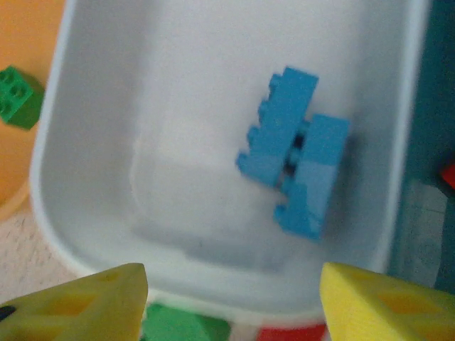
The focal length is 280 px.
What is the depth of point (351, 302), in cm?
7.1
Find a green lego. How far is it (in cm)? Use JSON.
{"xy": [21, 91], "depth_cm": 19.2}
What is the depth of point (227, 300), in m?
0.11
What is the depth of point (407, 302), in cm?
7.0
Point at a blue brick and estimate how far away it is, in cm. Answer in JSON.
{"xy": [281, 113], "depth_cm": 14.6}
